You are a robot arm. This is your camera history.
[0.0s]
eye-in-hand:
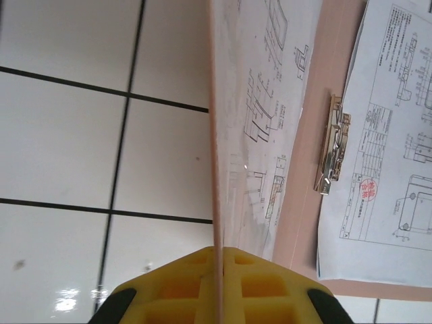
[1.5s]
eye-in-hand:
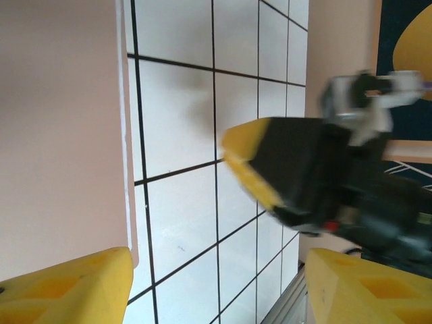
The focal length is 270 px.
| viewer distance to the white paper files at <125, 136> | 205 mm |
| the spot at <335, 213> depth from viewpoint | 162 mm |
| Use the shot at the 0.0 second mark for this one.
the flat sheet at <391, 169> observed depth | 294 mm |
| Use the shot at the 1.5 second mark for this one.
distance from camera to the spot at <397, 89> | 191 mm |
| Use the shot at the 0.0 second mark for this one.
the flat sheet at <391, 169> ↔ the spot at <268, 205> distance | 162 mm |
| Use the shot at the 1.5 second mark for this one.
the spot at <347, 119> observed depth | 201 mm |
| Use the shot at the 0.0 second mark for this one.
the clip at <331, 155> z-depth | 274 mm |
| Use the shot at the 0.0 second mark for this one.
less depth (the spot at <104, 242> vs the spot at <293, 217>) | the spot at <104, 242> |
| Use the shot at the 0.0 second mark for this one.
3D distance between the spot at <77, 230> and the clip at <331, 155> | 249 mm |
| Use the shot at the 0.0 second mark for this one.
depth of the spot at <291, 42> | 235 mm |
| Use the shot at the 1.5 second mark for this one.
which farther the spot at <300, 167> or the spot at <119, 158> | the spot at <119, 158> |
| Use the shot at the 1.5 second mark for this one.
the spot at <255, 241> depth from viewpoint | 407 mm |
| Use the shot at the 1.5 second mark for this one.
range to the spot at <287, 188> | 159 mm |
